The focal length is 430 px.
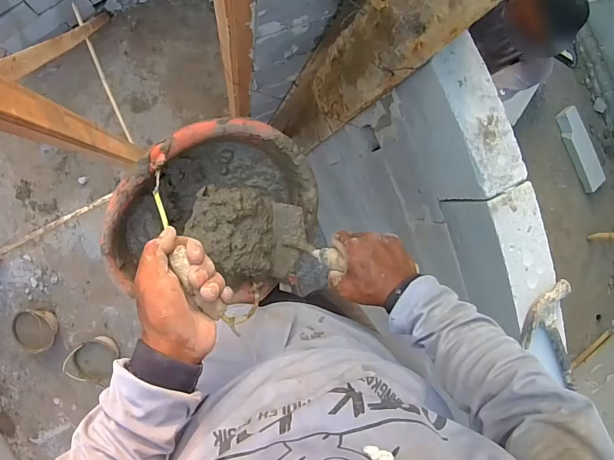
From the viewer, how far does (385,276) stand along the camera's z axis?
484 millimetres

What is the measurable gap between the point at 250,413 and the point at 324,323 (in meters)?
0.223

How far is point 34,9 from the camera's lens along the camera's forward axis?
160.6cm

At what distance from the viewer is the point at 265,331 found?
20.36 inches

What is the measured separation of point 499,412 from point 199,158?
0.519m

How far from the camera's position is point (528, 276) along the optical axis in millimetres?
658

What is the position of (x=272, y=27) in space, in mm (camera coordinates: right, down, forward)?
(-51, -370, 730)

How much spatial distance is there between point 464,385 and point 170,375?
277 mm

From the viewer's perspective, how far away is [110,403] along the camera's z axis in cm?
30.9

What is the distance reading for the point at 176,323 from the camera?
0.333 meters

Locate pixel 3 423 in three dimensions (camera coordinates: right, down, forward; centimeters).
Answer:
(-184.9, 124.9, 201.3)

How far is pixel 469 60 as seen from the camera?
2.056 feet

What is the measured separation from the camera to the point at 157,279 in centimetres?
33.6

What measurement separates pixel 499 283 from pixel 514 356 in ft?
1.161

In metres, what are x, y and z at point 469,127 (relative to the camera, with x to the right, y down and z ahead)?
(0.261, -0.158, 0.632)

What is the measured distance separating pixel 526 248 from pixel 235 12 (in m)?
0.596

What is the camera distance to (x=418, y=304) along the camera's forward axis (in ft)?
1.445
